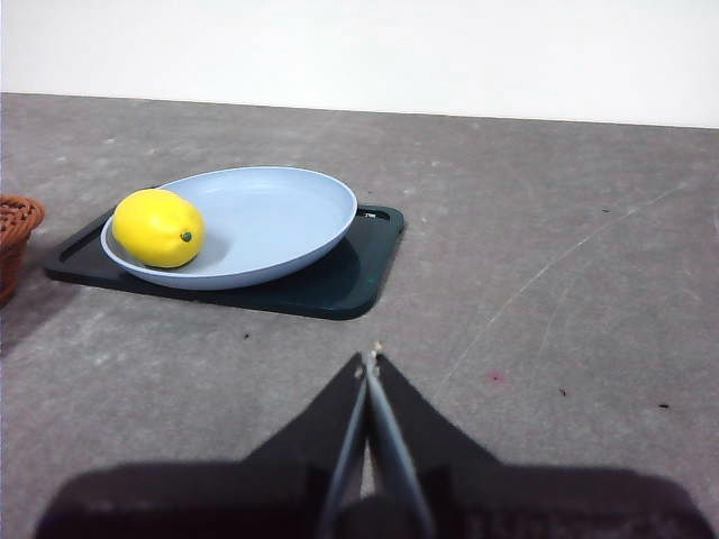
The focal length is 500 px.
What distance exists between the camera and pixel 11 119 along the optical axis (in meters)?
0.756

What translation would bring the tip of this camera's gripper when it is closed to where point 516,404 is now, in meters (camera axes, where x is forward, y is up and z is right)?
(0.158, -0.046, 0.081)

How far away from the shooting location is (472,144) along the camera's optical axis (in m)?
0.641

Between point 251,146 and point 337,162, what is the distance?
12.6 centimetres

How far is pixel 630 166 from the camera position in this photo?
56.6 cm

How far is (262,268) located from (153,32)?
62.6 centimetres

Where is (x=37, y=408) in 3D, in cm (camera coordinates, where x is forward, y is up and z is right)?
(28.3, -7.8, -18.4)

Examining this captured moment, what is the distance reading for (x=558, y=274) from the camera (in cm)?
38.8

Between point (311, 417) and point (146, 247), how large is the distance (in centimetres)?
30.3

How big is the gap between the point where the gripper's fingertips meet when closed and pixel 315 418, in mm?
31

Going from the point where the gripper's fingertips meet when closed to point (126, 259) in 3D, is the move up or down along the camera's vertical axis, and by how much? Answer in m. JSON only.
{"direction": "up", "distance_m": 0.035}

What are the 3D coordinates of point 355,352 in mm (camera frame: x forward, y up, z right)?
(319, -53, -8)

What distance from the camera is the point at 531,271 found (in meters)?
0.393

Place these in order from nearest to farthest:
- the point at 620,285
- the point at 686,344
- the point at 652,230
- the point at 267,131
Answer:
the point at 686,344 < the point at 620,285 < the point at 652,230 < the point at 267,131

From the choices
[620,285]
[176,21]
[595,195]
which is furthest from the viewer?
[176,21]

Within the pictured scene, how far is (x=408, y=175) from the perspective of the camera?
0.559 meters

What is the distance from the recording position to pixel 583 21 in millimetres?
651

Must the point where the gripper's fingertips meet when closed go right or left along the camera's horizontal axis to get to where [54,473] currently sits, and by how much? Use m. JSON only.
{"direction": "left", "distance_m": 0.154}

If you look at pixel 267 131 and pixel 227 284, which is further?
pixel 267 131

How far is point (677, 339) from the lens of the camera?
1.060 feet

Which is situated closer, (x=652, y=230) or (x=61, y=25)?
(x=652, y=230)

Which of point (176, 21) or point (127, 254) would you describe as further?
point (176, 21)

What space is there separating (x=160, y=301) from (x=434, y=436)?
32.3cm

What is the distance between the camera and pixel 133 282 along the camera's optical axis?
1.233 feet

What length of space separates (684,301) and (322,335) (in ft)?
0.831

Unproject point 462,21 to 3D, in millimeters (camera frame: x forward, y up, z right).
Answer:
(681, 330, 125)

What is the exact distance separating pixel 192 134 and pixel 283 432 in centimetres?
67.0
